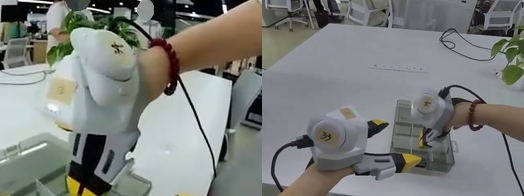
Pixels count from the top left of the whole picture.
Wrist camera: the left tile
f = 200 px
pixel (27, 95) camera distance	0.626 m.
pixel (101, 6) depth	5.298 m.
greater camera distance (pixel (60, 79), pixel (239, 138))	Pixel (239, 138).
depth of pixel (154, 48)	0.186 m.
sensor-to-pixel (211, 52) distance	0.189 m.
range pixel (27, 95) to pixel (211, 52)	0.626 m.
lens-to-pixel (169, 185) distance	0.309 m.
